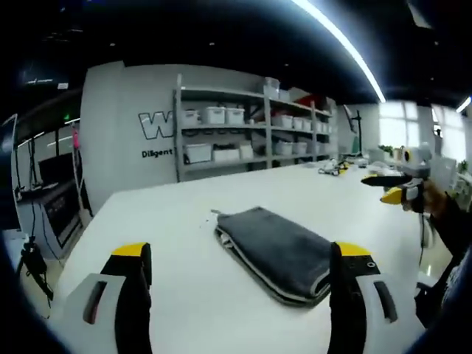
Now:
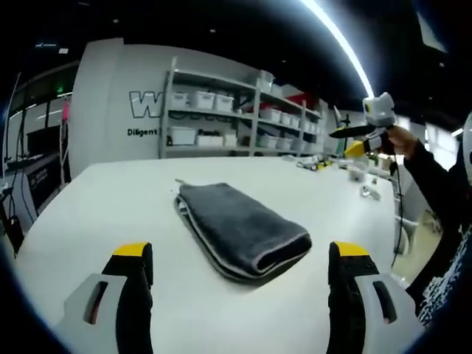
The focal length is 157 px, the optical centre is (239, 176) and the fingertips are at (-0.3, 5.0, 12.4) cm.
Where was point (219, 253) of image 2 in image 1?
[276, 284]
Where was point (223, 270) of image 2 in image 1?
[282, 298]
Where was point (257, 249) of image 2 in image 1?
[312, 275]
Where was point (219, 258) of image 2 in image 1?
[277, 289]
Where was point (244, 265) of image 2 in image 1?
[302, 293]
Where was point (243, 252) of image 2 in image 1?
[299, 280]
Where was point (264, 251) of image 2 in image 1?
[319, 277]
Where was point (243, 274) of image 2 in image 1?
[301, 300]
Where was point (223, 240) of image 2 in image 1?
[277, 271]
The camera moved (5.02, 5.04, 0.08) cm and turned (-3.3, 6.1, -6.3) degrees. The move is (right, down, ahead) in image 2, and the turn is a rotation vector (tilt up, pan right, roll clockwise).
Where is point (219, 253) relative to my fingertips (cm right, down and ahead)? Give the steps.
In image 1: (276, 284)
Lens distortion: too large to triangulate
Depth by eye ~ 22.6 cm
Right of the camera ~ -3.1 cm
Down from the camera ~ 12.2 cm
From the fingertips = (right, down, depth) - fingertips = (-3.1, 12.2, 22.6) - (-0.3, 5.0, 12.4) = (-2.8, 7.2, 10.2) cm
Between the fingers? no
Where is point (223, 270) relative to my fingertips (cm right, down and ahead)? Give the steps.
In image 1: (282, 298)
Lens distortion: too large to triangulate
Depth by eye ~ 20.2 cm
Right of the camera ~ -2.3 cm
Down from the camera ~ 13.9 cm
From the fingertips = (right, down, depth) - fingertips = (-2.3, 13.9, 20.2) - (-0.3, 5.0, 12.4) = (-2.0, 8.9, 7.8) cm
Between the fingers? no
